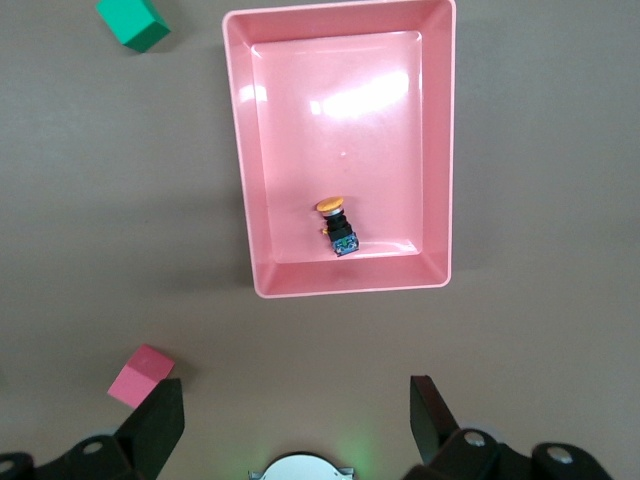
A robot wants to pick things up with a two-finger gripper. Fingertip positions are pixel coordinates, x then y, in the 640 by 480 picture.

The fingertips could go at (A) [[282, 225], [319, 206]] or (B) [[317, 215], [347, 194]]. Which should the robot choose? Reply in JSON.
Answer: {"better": "B", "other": "finger_hits_object"}

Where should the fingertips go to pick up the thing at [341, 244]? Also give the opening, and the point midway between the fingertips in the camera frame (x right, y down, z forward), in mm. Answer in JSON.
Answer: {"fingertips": [[316, 233], [356, 218]], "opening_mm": 60, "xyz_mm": [20, -22, 549]}

